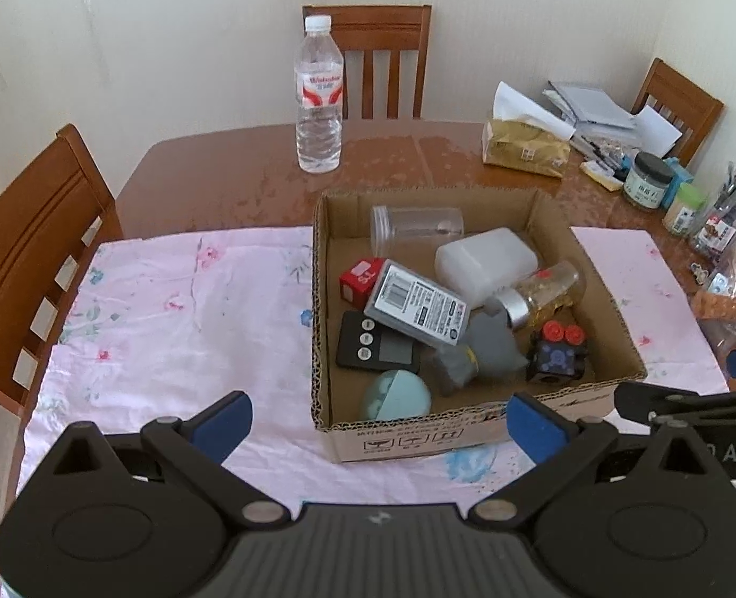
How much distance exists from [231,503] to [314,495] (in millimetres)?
237

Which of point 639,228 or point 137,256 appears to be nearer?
point 137,256

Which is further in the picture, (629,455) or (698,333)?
(698,333)

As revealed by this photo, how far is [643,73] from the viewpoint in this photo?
1.11 metres

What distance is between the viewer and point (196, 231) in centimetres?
46.0

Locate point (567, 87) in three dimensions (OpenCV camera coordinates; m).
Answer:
(0.704, -0.756, 1.134)

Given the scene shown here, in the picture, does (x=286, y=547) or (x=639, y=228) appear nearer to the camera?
(x=286, y=547)

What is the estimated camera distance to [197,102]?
115.6 centimetres

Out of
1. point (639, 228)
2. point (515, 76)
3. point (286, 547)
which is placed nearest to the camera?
point (286, 547)

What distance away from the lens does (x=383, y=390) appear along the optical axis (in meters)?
0.29

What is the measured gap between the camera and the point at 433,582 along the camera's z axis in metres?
0.04

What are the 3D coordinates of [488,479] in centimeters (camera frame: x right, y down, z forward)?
(9.3, 14.1, 27.7)

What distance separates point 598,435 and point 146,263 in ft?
1.53

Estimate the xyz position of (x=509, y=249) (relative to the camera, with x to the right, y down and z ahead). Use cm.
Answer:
(13.6, -4.7, 36.2)

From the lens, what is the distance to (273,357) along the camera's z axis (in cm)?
34.5

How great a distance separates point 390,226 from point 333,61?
241mm

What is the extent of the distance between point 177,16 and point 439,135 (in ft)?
3.25

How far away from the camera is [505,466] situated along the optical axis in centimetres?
28.3

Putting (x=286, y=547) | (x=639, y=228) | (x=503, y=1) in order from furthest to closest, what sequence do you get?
1. (x=503, y=1)
2. (x=639, y=228)
3. (x=286, y=547)

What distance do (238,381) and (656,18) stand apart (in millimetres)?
1755

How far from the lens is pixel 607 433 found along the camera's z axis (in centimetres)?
8.0

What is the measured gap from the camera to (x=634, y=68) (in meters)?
1.10

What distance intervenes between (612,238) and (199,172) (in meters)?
0.61
